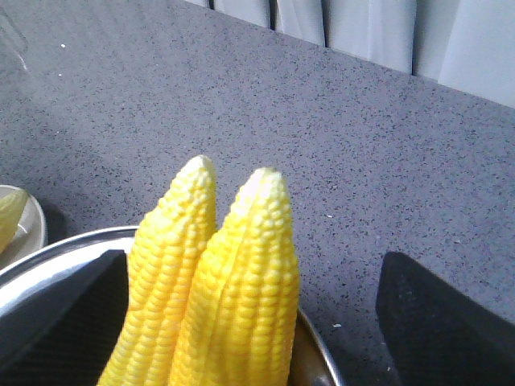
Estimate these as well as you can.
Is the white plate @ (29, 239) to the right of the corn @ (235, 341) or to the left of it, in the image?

left

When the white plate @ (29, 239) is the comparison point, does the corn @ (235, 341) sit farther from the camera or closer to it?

closer

